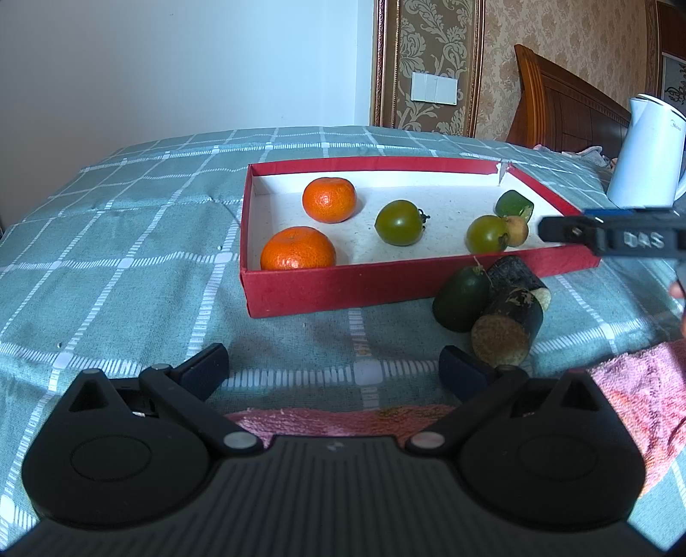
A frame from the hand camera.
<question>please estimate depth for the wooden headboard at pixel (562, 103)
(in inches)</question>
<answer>37.6 inches.</answer>
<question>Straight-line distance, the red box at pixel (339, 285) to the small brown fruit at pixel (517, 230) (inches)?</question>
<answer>6.7 inches.</answer>
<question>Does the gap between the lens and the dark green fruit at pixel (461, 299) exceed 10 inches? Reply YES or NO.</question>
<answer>NO.</answer>
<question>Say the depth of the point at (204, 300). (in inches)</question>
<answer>7.4 inches.</answer>
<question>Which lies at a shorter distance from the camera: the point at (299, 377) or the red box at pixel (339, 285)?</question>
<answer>The point at (299, 377).</answer>
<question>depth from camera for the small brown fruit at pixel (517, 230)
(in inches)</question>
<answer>9.4 inches.</answer>
